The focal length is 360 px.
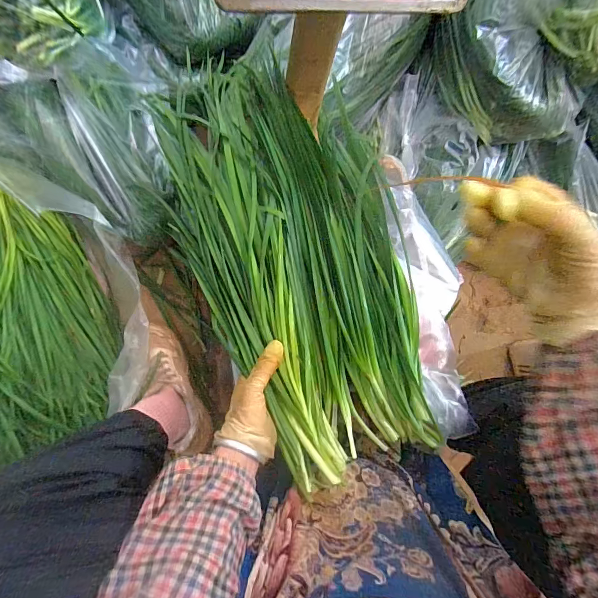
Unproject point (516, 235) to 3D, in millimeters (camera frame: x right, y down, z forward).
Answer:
(169, -49, 278)

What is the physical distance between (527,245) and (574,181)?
0.525 m

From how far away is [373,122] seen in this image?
665 mm

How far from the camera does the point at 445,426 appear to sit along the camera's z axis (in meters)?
0.436

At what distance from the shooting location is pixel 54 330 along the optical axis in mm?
604

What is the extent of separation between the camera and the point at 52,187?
1.898 feet

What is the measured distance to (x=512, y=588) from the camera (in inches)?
12.22

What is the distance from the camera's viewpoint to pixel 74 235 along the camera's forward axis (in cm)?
63.8

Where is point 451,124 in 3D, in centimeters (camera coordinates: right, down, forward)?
(25.3, -28.8, 59.0)

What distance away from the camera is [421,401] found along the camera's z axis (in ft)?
1.439

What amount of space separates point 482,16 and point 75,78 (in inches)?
24.88

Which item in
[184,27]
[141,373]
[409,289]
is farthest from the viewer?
[184,27]

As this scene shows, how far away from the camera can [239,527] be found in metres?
0.325

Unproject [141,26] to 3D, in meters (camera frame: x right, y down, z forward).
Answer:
(-0.269, -0.467, 0.612)

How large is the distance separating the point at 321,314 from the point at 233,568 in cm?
27.7

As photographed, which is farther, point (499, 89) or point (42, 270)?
point (42, 270)

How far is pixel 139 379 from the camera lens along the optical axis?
1.751ft

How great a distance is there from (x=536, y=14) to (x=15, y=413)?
1001mm

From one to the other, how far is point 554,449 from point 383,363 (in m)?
0.206

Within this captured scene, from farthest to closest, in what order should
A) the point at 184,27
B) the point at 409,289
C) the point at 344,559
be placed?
the point at 184,27 → the point at 409,289 → the point at 344,559

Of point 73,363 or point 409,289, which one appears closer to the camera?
point 409,289

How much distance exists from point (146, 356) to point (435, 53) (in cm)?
72.4

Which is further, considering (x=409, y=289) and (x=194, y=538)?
(x=409, y=289)
